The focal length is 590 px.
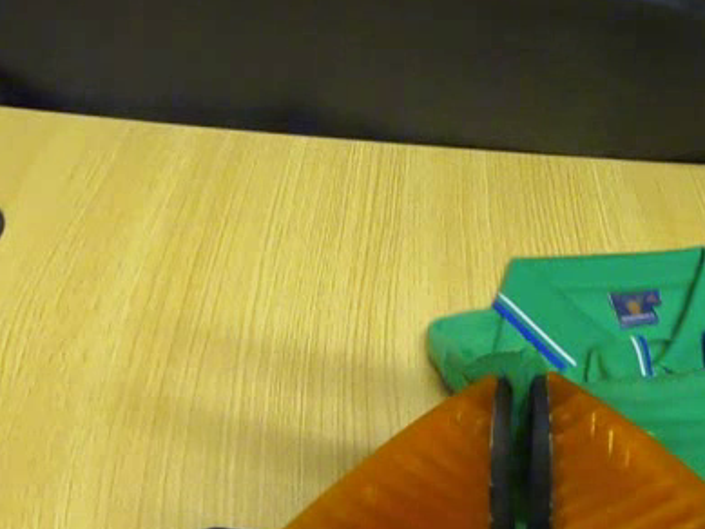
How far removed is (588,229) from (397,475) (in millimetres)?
281

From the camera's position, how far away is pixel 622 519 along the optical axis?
9.0cm

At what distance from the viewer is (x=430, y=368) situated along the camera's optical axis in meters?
0.295

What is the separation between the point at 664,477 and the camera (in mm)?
98

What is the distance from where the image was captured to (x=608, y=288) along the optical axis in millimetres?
298

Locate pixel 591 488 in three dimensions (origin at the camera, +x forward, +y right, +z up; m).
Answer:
(0.101, 0.042, -0.053)

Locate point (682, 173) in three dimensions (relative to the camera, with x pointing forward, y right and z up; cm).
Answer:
(37.0, 24.0, 7.2)

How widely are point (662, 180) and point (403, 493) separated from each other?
0.355 meters

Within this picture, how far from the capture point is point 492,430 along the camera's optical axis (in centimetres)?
12.8

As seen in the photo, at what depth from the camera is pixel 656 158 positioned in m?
0.375

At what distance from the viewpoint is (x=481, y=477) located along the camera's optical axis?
0.111 meters

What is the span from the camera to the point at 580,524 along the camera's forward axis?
0.299ft

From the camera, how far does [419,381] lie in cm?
28.9

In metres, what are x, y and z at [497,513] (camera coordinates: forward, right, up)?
(0.099, 0.023, -0.054)
